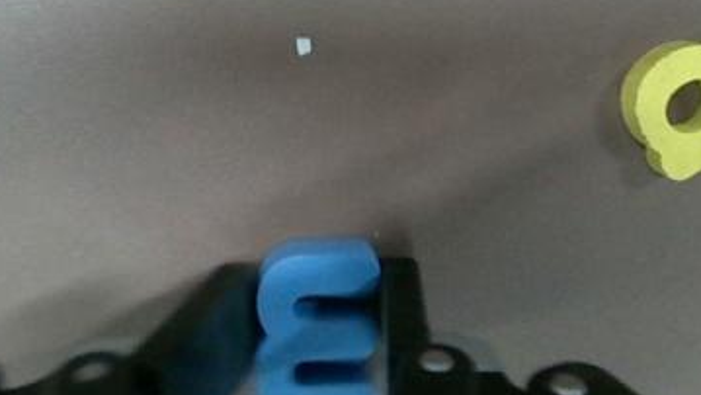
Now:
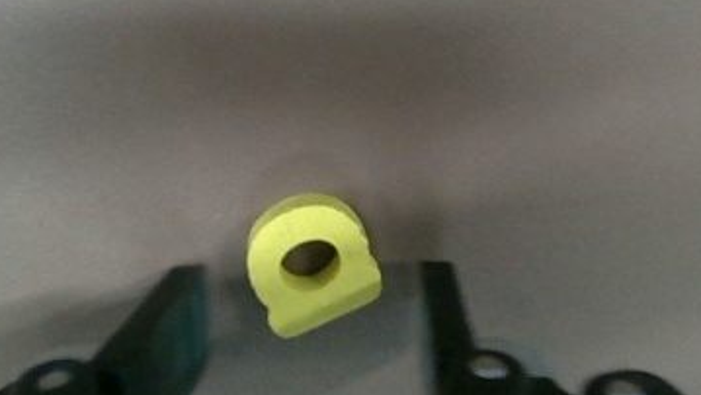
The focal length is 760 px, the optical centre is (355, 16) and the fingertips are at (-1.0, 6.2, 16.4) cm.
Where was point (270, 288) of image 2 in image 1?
[659, 132]
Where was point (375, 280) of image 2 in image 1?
out of view
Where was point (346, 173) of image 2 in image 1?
out of view
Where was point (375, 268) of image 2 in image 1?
out of view
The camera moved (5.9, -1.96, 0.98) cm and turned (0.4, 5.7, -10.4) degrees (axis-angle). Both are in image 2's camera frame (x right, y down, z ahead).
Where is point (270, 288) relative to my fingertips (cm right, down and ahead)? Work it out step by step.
In image 1: (659, 132)
Lens distortion: small
Corrected for the turn = (659, 132) rotated by (-0.4, -5.7, 10.4) degrees = (550, 178)
Shift in x = 550 - 270 = 280 px
Pixels from centre = 550 - 355 = 195 px
Depth = (focal length · move right - pixels from centre · move ahead) / shift = (760 · 5.9 - 195 · 0.98) / 280 = (4484 - 191.1) / 280 = 4292.9 / 280 = 15.3 cm
Right of the camera = (x - centre x) · depth / focal length = (270 - 355) · 15.3 / 760 = -1.7 cm
Down from the camera = (y - centre y) · depth / focal length = (288 - 16) · 15.3 / 760 = 5.5 cm
Offset = (right, down, depth) - fingertips = (-1.7, 5.5, 15.3) - (-1.0, 6.2, 16.4) = (-0.7, -0.7, -1.1) cm
Between the fingers? yes
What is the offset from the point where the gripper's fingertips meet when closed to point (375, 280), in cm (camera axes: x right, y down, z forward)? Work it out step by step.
In image 1: out of view, so can't triangulate
Depth ≈ 15.5 cm
Right of the camera = (x - centre x) · depth / focal length = (375 - 355) · 15.5 / 760 = 0.4 cm
Down from the camera = (y - centre y) · depth / focal length = (280 - 16) · 15.5 / 760 = 5.4 cm
Offset = (right, down, depth) - fingertips = (0.4, 5.4, 15.5) - (-1.0, 6.2, 16.4) = (1.4, -0.8, -0.9) cm
Between the fingers? yes
